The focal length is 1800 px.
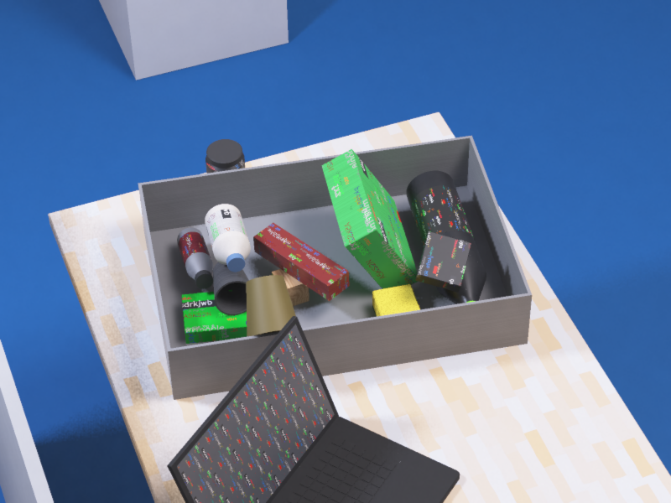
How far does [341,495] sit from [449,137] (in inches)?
34.31

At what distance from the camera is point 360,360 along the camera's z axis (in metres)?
2.978

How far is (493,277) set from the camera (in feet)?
10.299

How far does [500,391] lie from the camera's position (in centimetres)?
296.1

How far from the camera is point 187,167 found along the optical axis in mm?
4275

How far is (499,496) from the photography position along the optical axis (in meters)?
2.810

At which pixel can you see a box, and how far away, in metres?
(301,261), 3.051 metres

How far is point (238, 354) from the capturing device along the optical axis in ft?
9.544

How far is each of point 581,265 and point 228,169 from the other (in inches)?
44.21

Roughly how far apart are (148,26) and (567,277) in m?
1.211

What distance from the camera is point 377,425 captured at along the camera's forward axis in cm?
291.4

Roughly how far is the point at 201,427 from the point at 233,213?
1.755 ft

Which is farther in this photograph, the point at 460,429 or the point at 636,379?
the point at 636,379

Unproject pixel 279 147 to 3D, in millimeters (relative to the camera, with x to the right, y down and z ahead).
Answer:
(-134, -248, 4318)

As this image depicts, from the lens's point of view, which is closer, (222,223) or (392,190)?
(222,223)

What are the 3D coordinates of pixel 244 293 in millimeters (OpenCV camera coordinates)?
(-155, 72, 3066)

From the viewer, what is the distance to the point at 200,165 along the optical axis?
427.8 cm

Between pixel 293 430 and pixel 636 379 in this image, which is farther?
pixel 636 379
